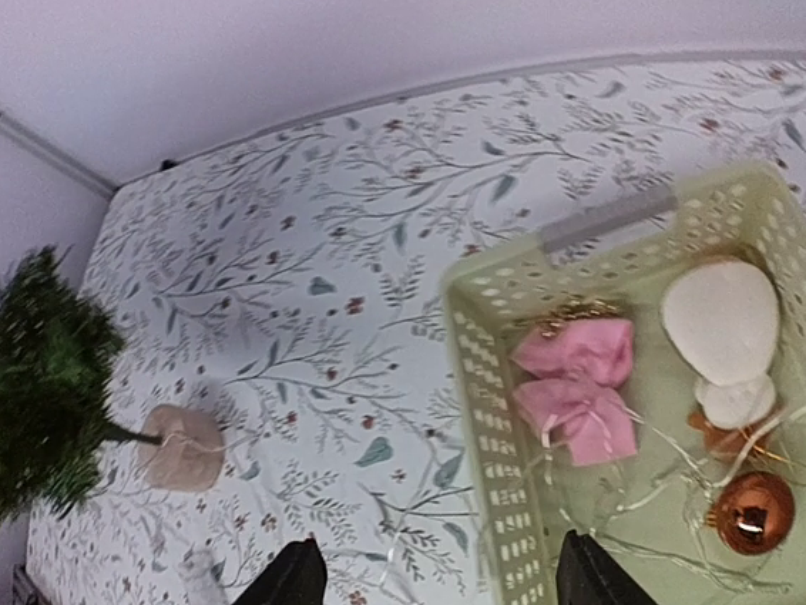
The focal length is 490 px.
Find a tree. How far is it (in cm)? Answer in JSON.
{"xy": [49, 345], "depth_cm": 22.7}
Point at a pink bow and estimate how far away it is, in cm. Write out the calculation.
Pixel: (583, 363)
Opposite edges: (572, 322), (576, 465)
Size in the image = √((576 − 572)² + (465 − 322)²) = 143 px
Real size ≈ 8.9 cm
Distance = focal length × real size ÷ size in the image = 490 × 8.9 ÷ 143 = 30.5 cm
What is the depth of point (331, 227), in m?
0.451
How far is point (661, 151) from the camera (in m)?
0.333
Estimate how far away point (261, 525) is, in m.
0.372
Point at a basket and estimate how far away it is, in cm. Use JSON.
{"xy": [738, 209], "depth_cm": 24.3}
